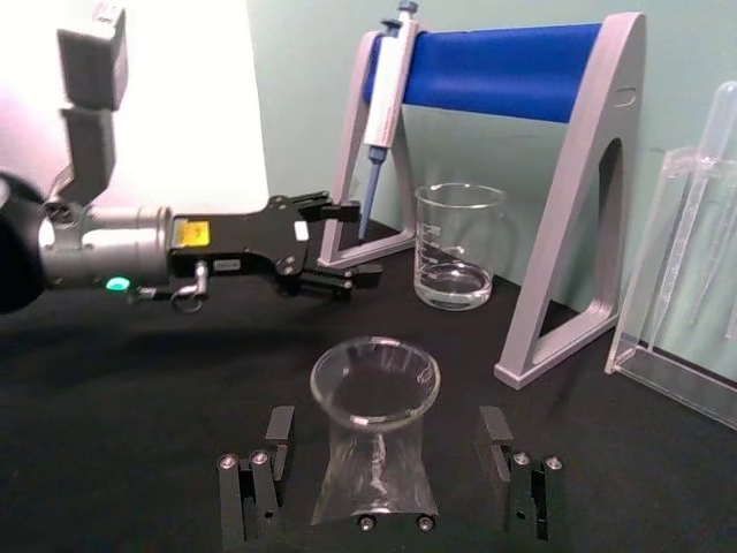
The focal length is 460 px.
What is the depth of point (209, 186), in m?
1.027
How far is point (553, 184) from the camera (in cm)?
33.5
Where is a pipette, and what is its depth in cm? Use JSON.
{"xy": [397, 45], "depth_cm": 43.6}
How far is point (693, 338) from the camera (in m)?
0.397
